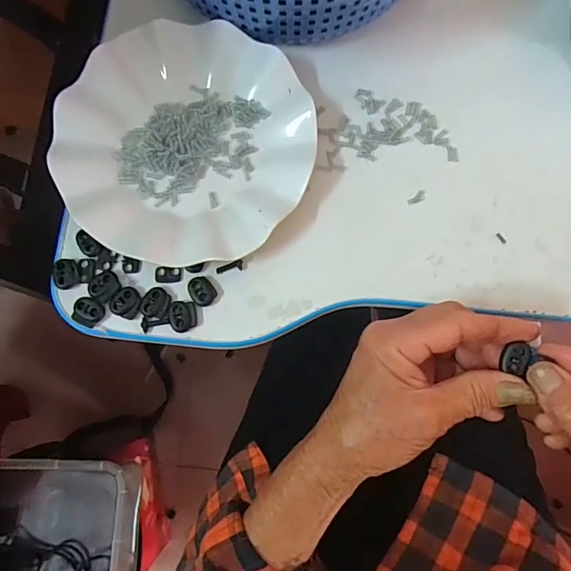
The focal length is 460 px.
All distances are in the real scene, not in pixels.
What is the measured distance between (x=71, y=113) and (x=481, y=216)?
1.002 ft

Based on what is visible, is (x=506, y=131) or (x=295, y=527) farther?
(x=506, y=131)

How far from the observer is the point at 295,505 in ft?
0.89

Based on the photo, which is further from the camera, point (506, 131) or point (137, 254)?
point (506, 131)

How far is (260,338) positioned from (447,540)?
22.6 cm

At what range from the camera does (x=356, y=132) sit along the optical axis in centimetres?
34.5

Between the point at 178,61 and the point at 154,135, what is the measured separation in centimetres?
6.4

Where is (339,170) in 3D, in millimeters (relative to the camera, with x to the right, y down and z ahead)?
(40, -85, 340)

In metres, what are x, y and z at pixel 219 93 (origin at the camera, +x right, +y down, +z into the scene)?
(-0.050, -0.146, 0.350)

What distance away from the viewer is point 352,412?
25.1cm

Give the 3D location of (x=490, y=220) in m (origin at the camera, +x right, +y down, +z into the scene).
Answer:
(0.148, -0.047, 0.331)

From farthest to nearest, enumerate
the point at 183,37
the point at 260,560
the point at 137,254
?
1. the point at 183,37
2. the point at 137,254
3. the point at 260,560

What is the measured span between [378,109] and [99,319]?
0.26 m

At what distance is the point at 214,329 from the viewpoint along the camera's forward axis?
0.32 m

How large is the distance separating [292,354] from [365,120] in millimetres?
254

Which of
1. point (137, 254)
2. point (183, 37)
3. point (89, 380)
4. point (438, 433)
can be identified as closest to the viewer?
point (438, 433)

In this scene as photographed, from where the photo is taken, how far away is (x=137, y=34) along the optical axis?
1.115 feet

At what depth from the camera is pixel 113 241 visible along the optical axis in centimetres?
31.1

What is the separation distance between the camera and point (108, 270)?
0.33m

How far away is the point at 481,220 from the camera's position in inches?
13.03

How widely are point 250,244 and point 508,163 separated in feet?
0.66

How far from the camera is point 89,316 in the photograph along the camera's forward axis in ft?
1.03

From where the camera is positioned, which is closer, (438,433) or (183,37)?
(438,433)
